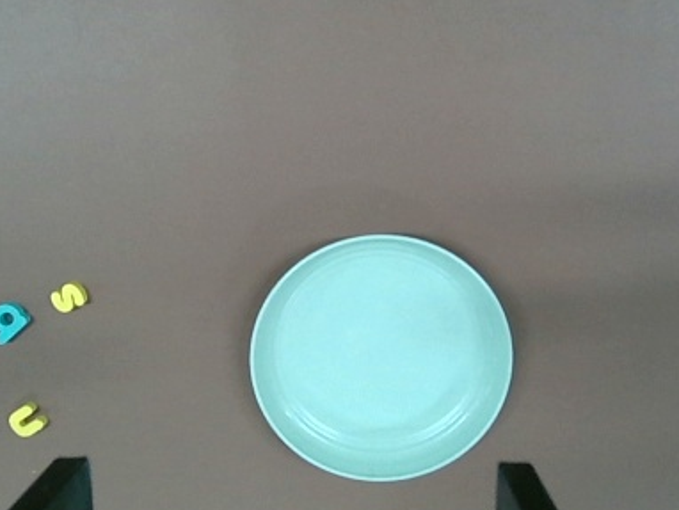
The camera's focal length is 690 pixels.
depth of the green plate located at <383, 356> - 54cm
depth of point <619, 91> - 49cm
depth of point <608, 167> - 51cm
depth of point <617, 251> - 52cm
depth of point <215, 15> - 49cm
depth of point <215, 324> - 54cm
distance from the green plate located at <383, 356> to point <290, 242> - 12cm
estimated depth of point <290, 242> - 53cm
